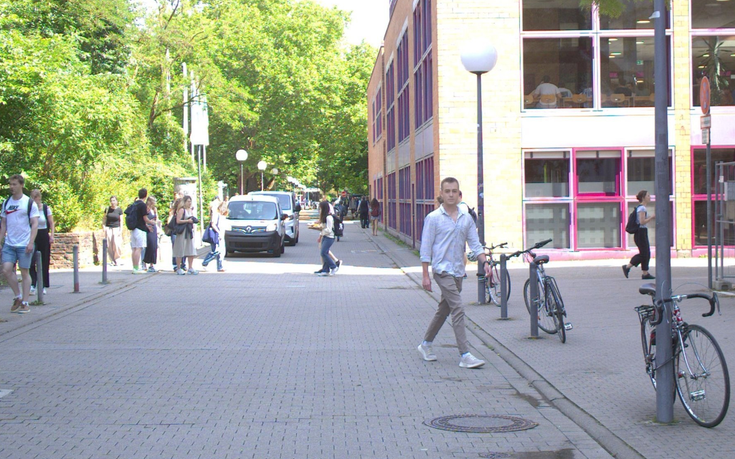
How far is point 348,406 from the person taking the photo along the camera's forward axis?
11027 mm

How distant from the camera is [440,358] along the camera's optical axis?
46.2 ft

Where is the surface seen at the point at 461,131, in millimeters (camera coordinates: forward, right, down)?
(34191, 2264, -2361)

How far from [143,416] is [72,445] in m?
1.33

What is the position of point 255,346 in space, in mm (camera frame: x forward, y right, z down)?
(15805, -1256, 1297)

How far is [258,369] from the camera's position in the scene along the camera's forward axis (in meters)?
13.5

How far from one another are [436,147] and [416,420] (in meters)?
29.9

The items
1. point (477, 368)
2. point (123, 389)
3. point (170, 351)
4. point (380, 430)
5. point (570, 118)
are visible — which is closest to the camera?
point (380, 430)

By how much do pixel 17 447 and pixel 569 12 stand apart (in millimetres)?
36615

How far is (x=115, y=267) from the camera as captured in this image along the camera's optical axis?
111 feet

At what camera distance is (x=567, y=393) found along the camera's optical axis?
1162 cm

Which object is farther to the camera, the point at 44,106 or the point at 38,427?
the point at 44,106

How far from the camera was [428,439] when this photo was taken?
9352mm

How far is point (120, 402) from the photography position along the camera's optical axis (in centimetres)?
1118

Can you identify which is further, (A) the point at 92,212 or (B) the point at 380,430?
(A) the point at 92,212

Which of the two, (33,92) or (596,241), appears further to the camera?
(596,241)

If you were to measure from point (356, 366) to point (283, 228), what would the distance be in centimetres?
2701

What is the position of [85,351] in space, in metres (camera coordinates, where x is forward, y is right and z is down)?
(15.27, -3.05, 1.31)

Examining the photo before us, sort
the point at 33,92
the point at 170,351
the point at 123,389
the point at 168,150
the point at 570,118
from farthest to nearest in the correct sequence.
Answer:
the point at 168,150, the point at 570,118, the point at 33,92, the point at 170,351, the point at 123,389

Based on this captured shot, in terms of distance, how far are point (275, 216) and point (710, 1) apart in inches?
566

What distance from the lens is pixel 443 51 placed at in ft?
121

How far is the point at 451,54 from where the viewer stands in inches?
1345

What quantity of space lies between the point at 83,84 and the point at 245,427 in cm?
2473
